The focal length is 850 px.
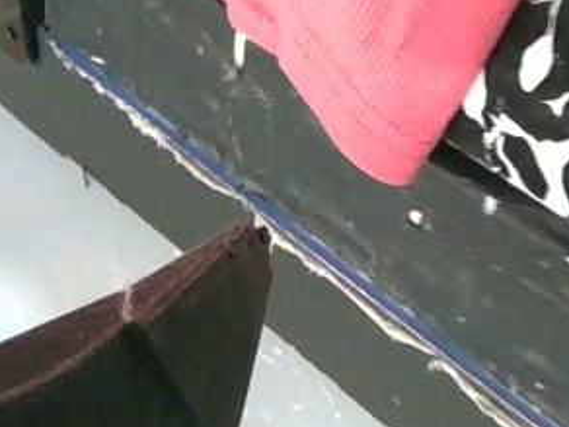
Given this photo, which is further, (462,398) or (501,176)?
(462,398)

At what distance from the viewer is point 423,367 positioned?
0.885 ft

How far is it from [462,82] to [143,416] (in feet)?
0.387

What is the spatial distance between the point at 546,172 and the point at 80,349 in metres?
0.129

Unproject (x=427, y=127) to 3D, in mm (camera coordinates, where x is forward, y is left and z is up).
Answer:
(200, -34, 20)

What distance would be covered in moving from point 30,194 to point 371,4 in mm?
302

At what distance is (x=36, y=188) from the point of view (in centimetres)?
44.5

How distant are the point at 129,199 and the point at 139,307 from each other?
0.265 metres

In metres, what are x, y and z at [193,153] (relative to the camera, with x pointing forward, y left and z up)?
(0.317, 0.030, 0.022)

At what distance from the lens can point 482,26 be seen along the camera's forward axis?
179 mm

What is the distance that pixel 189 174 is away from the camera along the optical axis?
32.3 centimetres

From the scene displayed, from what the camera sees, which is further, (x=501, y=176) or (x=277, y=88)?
(x=277, y=88)

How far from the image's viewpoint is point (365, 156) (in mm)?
213

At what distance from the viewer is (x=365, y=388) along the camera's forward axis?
303 mm

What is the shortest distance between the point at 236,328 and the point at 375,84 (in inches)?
3.26

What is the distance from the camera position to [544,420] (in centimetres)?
24.1

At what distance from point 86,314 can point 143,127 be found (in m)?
0.226

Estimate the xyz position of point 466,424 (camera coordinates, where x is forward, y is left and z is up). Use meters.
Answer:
(0.267, -0.058, -0.067)

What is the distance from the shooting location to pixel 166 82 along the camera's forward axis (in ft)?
1.023

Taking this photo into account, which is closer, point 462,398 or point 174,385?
point 174,385

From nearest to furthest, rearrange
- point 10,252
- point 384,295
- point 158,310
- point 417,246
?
point 158,310
point 417,246
point 384,295
point 10,252

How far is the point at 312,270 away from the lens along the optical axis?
0.949 ft

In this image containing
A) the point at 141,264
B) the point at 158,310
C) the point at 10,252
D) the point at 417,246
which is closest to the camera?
the point at 158,310
